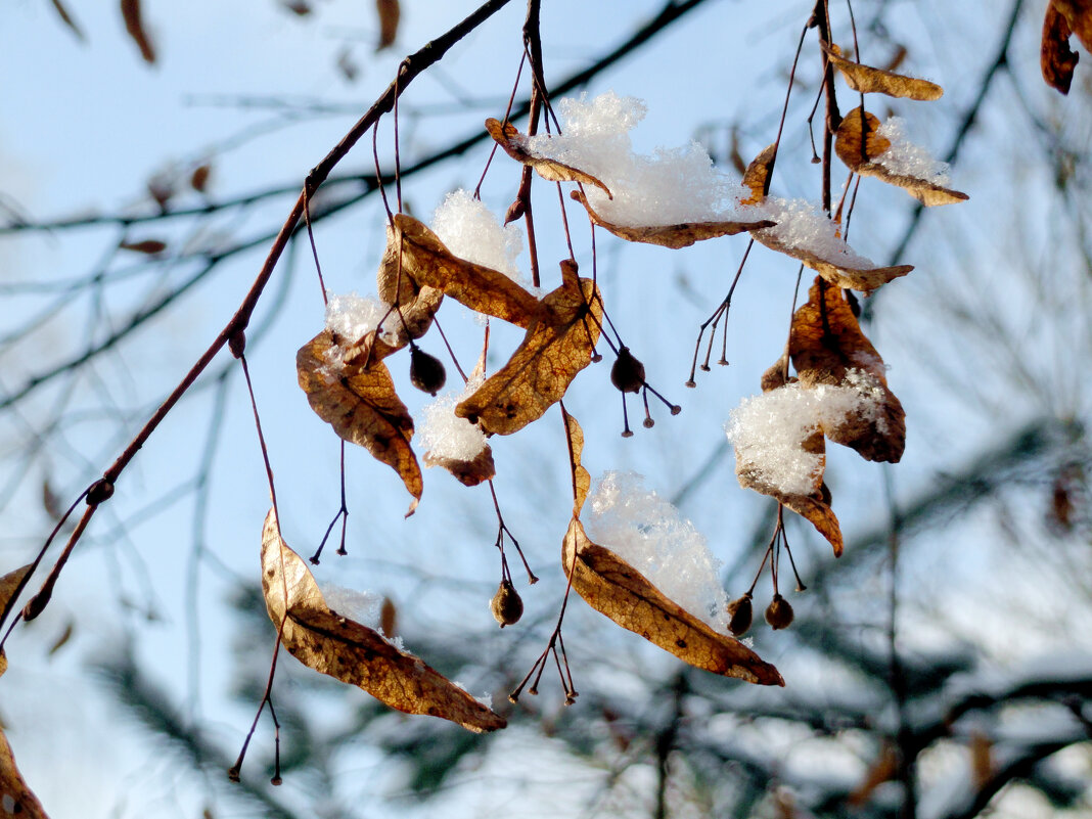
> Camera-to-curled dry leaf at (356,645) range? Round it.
The curled dry leaf at (356,645) sits about 21cm away.
